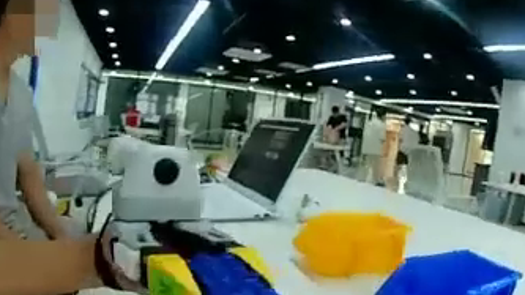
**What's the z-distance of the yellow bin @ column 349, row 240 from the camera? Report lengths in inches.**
19.8 inches

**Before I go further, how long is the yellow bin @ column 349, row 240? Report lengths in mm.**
189 millimeters

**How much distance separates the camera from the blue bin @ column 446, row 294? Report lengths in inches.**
17.6 inches

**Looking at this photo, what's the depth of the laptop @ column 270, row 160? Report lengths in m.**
0.884 meters

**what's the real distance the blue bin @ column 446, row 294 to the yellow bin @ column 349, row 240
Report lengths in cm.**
17.2 centimeters

